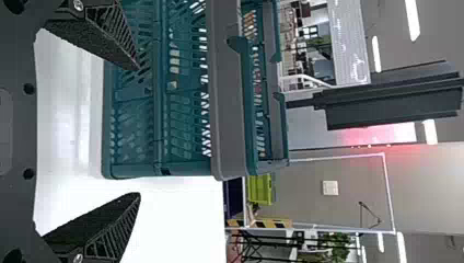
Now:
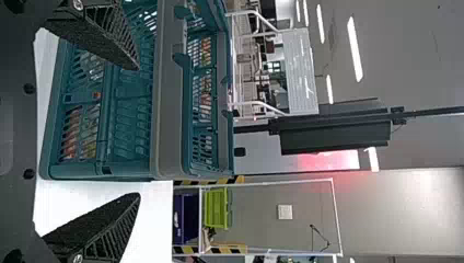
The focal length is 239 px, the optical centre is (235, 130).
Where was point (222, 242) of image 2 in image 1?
[267, 216]
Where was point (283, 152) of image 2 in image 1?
[330, 128]
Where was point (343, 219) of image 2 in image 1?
[395, 196]
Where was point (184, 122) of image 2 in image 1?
[246, 117]
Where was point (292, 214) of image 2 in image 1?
[338, 190]
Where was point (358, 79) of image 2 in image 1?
[413, 38]
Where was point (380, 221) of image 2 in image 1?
[441, 199]
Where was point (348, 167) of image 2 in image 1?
[402, 140]
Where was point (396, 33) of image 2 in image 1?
out of view
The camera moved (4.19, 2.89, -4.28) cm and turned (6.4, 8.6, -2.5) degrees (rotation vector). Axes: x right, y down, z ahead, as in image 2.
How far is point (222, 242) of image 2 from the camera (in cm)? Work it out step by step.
In image 1: (267, 216)
Lens distortion: small
With the camera's turn undone = (267, 216) rotated by (-6.4, -8.6, 2.5) degrees = (227, 247)
Shift in x = 227 − 222 = 5 px, too small to triangulate
Estimated depth ≈ 223.6 cm
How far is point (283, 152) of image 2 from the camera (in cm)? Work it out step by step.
In image 1: (330, 128)
Lens distortion: small
With the camera's turn undone = (330, 128) rotated by (-6.4, -8.6, 2.5) degrees = (290, 158)
Shift in x = 290 − 283 = 7 px, too small to triangulate
Estimated depth ≈ 168.5 cm
